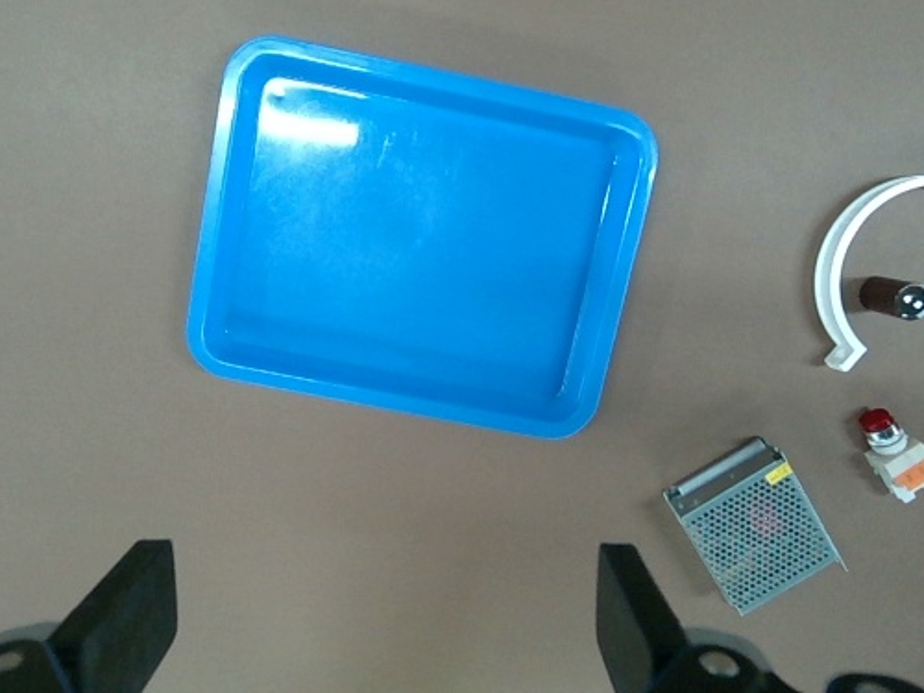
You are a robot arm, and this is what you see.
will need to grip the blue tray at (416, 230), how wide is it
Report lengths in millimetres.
Just about 335 millimetres.

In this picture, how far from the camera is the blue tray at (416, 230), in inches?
About 22.7 inches from the camera.

